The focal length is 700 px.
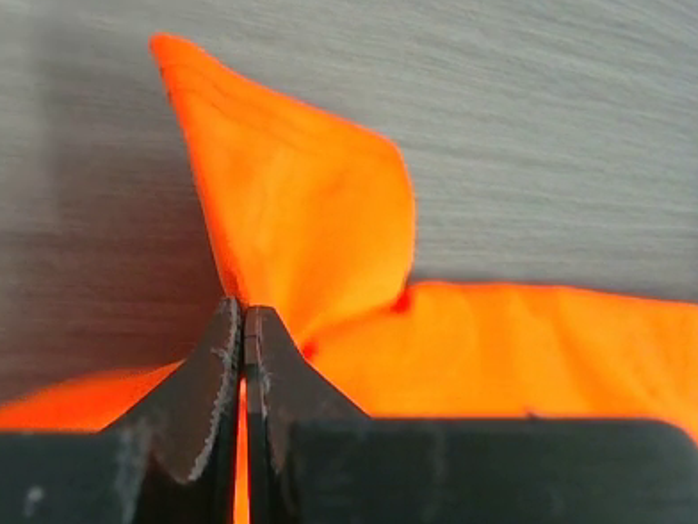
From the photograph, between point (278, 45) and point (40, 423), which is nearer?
point (40, 423)

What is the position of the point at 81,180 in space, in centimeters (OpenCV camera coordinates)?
(-8.7, -2.6, 21.7)

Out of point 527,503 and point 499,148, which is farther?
point 499,148

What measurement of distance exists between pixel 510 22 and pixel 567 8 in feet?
0.157

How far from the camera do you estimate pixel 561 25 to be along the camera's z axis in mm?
372

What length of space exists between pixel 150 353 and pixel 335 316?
0.065 m

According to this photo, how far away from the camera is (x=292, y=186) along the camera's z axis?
0.231 m

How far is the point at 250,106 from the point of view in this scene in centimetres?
22.8

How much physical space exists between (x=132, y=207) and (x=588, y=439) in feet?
0.694

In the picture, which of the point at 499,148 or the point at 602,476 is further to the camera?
the point at 499,148

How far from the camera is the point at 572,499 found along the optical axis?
0.034 m

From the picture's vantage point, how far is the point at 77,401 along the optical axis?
207 mm

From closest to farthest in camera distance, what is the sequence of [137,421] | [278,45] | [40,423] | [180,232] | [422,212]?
[137,421], [40,423], [180,232], [278,45], [422,212]

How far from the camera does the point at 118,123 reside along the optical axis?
225mm

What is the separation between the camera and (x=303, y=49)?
0.272 metres

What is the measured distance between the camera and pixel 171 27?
238 millimetres

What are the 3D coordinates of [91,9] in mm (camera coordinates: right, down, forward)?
(-85, -84, 220)

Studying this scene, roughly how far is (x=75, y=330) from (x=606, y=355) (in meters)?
0.261

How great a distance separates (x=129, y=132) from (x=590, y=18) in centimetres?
27.2

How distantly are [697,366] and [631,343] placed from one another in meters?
0.065

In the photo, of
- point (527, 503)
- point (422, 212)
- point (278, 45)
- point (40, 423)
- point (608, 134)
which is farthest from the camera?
point (608, 134)

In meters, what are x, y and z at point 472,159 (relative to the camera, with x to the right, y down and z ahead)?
(0.056, -0.047, 0.329)

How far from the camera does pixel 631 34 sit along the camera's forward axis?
410 mm
